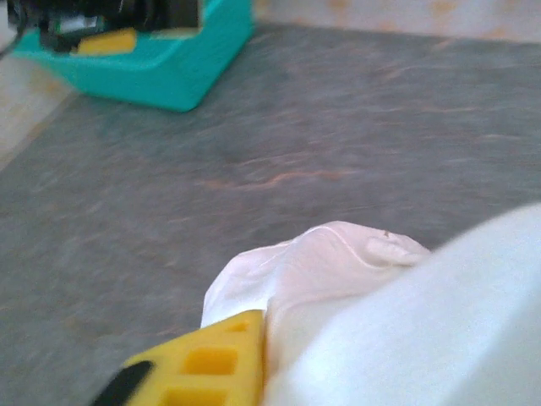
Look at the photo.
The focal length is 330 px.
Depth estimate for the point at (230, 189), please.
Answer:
It's roughly 37.8 cm from the lens.
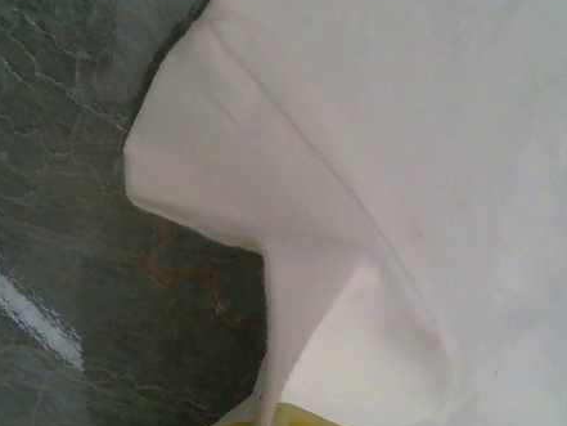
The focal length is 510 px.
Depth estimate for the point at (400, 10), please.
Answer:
It's roughly 16.2 cm from the lens.
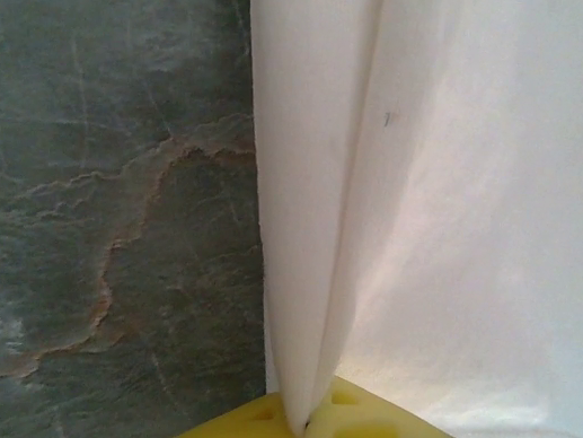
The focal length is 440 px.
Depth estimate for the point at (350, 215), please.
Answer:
It's roughly 10.5 cm from the lens.
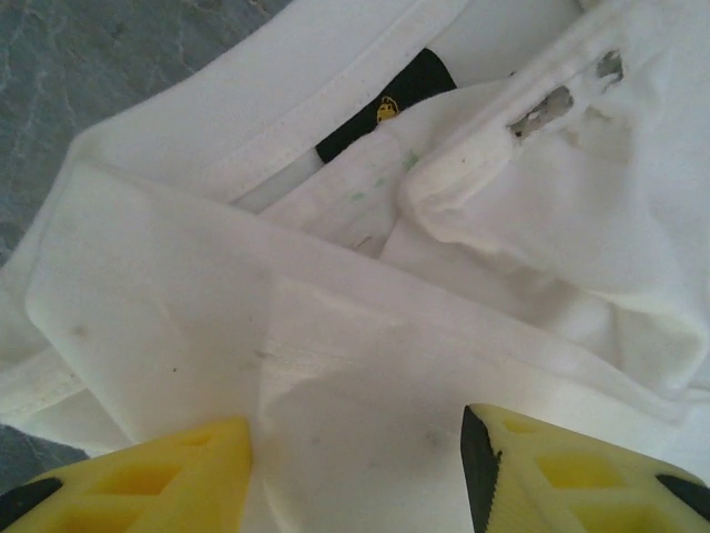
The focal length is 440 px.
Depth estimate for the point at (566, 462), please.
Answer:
It's roughly 7.1 cm from the lens.
